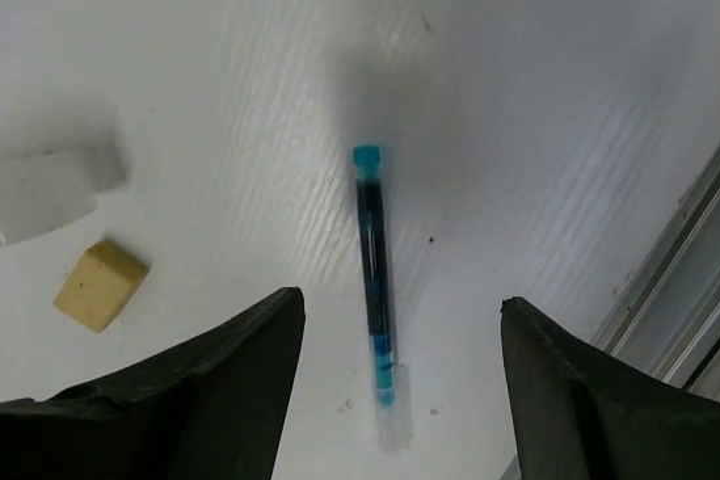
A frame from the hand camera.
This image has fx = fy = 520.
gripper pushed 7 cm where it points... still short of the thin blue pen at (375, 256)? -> no
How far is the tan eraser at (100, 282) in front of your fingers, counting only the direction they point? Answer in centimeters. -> ~3.3 cm
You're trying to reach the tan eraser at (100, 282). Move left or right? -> left
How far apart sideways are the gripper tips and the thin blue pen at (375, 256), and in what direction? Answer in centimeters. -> left by 1.1 cm
